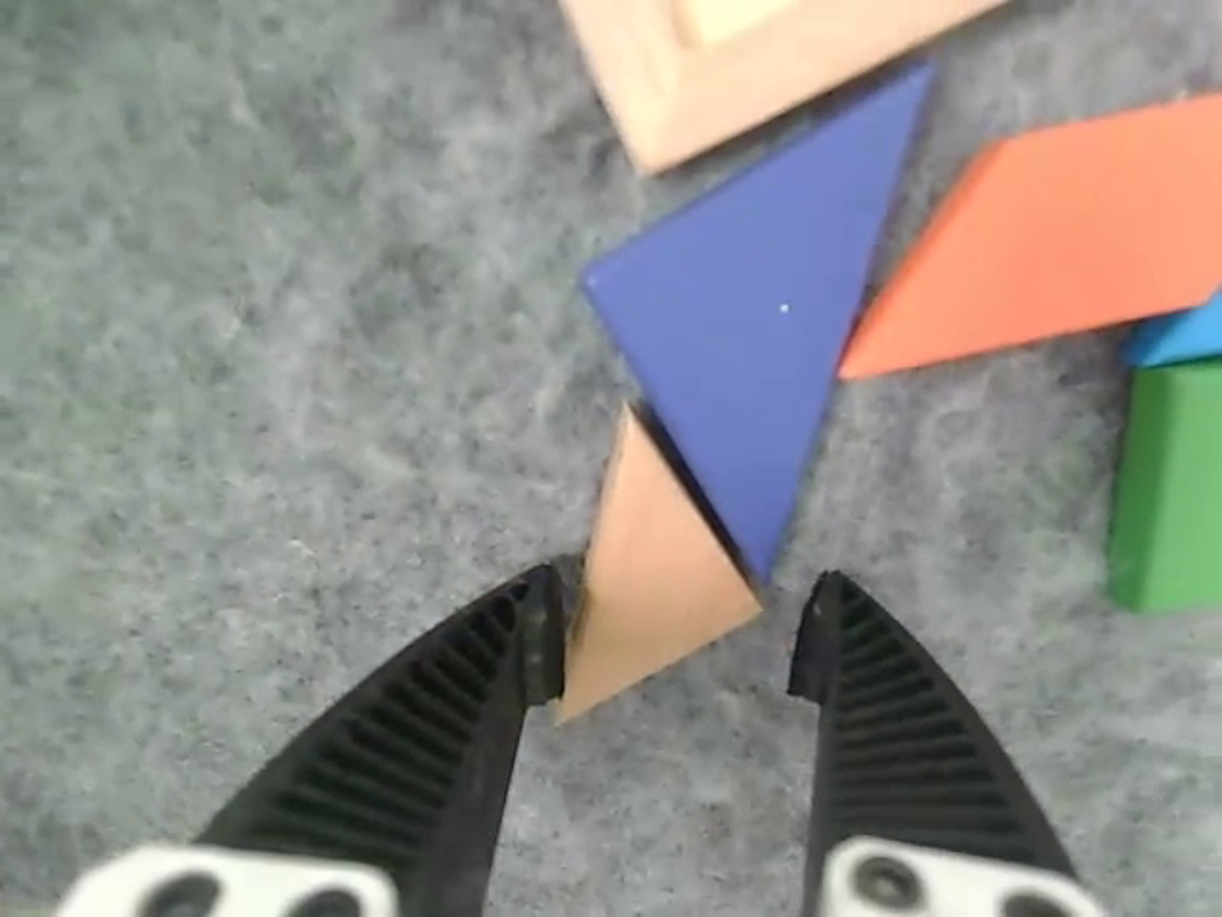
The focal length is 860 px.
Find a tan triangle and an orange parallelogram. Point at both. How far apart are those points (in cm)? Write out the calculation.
Tan triangle: at (648, 574), depth ≈ 11.5 cm
Orange parallelogram: at (1058, 241), depth ≈ 10.7 cm
Offset in the image plane ≈ 6.6 cm
Depth offset = 11.5 - 10.7 = 0.8 cm
Straight-line distance = √(offset in the image plane² + depth offset²) = √(6.6² + 0.8²) = 6.6 cm
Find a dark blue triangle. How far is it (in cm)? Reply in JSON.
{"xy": [774, 342], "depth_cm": 10.7}
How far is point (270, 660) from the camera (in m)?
0.124
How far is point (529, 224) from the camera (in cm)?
10.8
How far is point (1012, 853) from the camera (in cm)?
7.6
